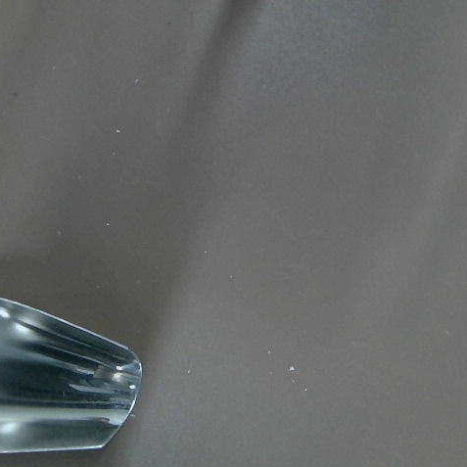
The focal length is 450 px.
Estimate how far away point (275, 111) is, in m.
0.310
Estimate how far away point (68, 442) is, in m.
0.287
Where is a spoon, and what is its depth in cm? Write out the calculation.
Location: (0, 376)
Opposite edges: (20, 304), (20, 451)
Apparent size = 451 - 304 = 147 px
Physical size ~ 9.1 cm
Depth = focal length * physical size / apparent size = 450 * 9.1 / 147 = 27.9 cm
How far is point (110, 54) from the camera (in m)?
0.309
